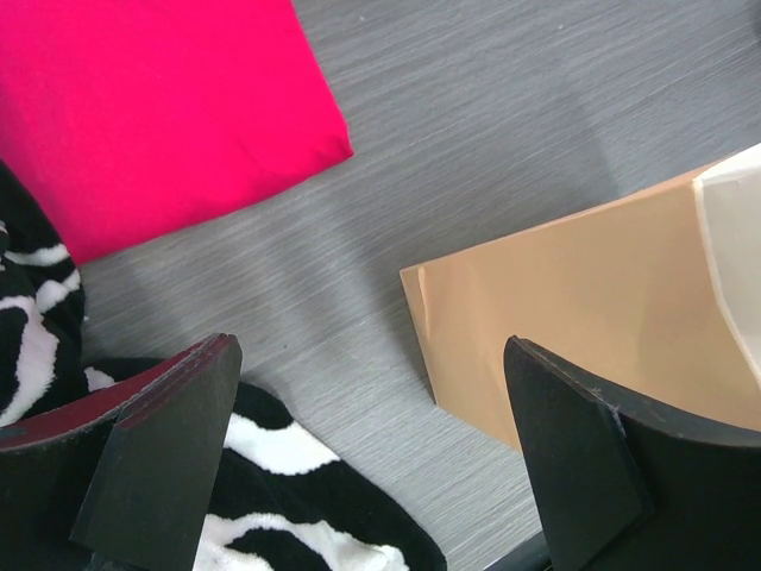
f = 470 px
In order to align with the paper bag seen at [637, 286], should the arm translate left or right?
right
